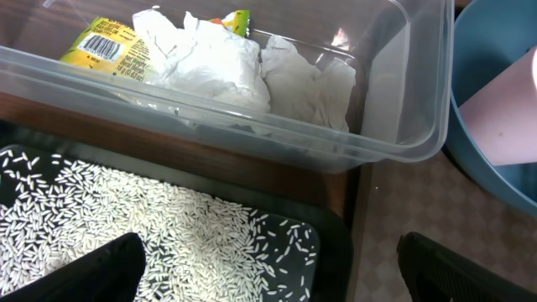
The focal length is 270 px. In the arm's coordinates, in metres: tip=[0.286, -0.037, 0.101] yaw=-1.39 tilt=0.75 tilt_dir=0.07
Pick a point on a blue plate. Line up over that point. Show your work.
Blue plate: pixel (497, 22)
Going straight down, the gripper lands at: (253, 239)
Gap right in the picture: about 0.215 m
Gap up in the picture: about 0.190 m
Picture right, in the arm's axes = (cos(yaw), sin(yaw)) = (cos(-1.39), sin(-1.39)) = (0.180, -0.984)
Picture up, in the arm's axes = (-sin(yaw), cos(yaw)) = (0.984, 0.180)
Move = gap right * picture right + gap up * picture up = 0.215 * (0.180, -0.984) + 0.190 * (0.984, 0.180) = (0.226, -0.177) m
New position = tip + move = (0.286, -0.037) + (0.226, -0.177) = (0.512, -0.214) m
Length of the move = sqrt(0.226^2 + (-0.177)^2) = 0.287 m
Lined up already (within 0.02 m)? 0.287 >= 0.02, so no
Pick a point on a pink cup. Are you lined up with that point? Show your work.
Pink cup: pixel (498, 111)
Going straight down, the gripper lands at: (253, 239)
Gap right in the picture: about 0.155 m
Gap up in the picture: about 0.081 m
Picture right, in the arm's axes = (cos(yaw), sin(yaw)) = (cos(-1.39), sin(-1.39)) = (0.180, -0.984)
Picture up, in the arm's axes = (-sin(yaw), cos(yaw)) = (0.984, 0.180)
Move = gap right * picture right + gap up * picture up = 0.155 * (0.180, -0.984) + 0.081 * (0.984, 0.180) = (0.108, -0.138) m
New position = tip + move = (0.286, -0.037) + (0.108, -0.138) = (0.394, -0.175) m
Length of the move = sqrt(0.108^2 + (-0.138)^2) = 0.175 m
Lined up (within 0.02 m)? 0.175 >= 0.02, so no
